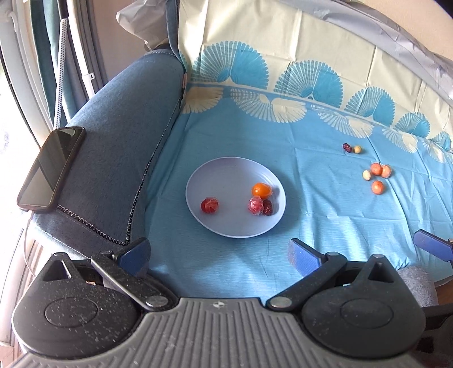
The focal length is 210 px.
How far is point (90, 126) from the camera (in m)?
0.304
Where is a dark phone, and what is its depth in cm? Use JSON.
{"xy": [46, 193], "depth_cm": 20.6}
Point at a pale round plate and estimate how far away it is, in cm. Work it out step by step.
Location: (228, 179)
Edges: (185, 197), (285, 197)
Size in pixels = 285 - 185 = 100 px
Real size ≈ 19.5 cm
Depth = focal length * real size / size in pixels = 210 * 19.5 / 100 = 41.0 cm
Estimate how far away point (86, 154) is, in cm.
27.0
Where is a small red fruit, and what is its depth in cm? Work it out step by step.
Location: (209, 205)
Edges: (200, 205), (218, 205)
Size in pixels = 218 - 200 = 18 px
Real size ≈ 3.2 cm
Depth = focal length * real size / size in pixels = 210 * 3.2 / 18 = 37.3 cm
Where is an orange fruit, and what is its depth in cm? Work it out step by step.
Location: (262, 189)
Edges: (252, 187), (271, 193)
Size in pixels = sqrt((271 - 252)^2 + (193 - 187)^2) = 20 px
Real size ≈ 4.0 cm
Depth = focal length * real size / size in pixels = 210 * 4.0 / 20 = 42.0 cm
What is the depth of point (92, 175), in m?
0.265
